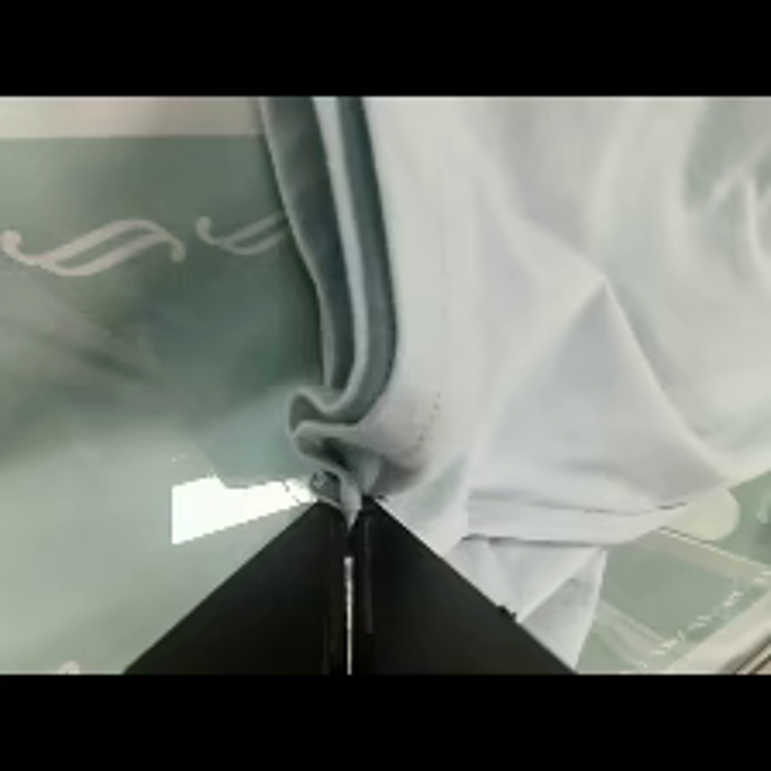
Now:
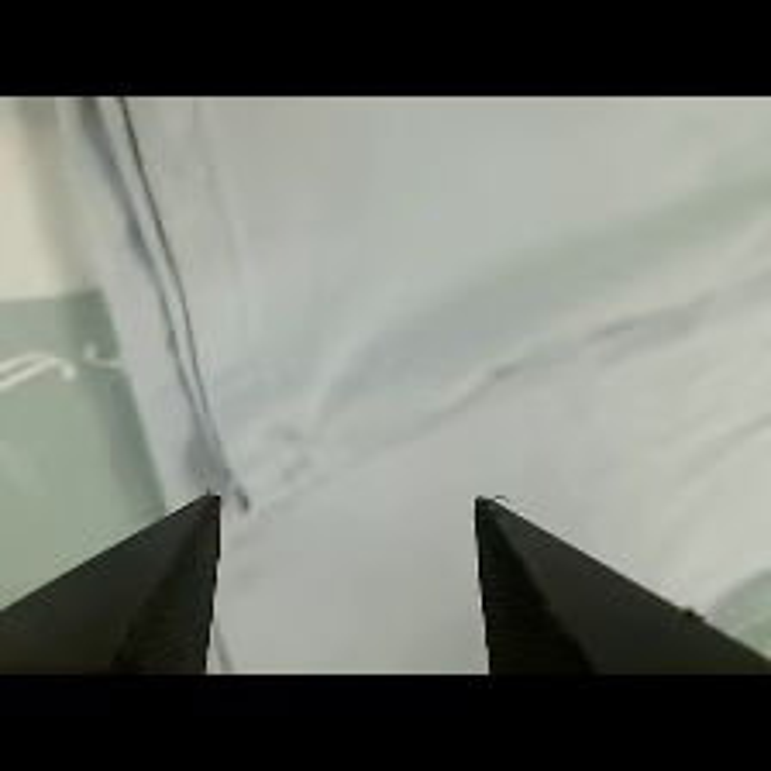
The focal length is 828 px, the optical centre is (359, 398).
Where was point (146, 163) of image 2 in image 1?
out of view
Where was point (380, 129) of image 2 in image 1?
out of view
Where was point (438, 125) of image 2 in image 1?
out of view
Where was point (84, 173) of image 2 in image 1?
out of view
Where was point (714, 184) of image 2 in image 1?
out of view
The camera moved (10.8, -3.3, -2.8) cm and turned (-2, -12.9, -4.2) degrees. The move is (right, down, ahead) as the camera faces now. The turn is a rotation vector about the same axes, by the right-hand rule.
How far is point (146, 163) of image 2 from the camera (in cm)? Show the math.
In image 1: out of view, so can't triangulate
Estimated depth: about 18.9 cm
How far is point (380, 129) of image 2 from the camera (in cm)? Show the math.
In image 1: out of view, so can't triangulate
Estimated depth: about 21.1 cm
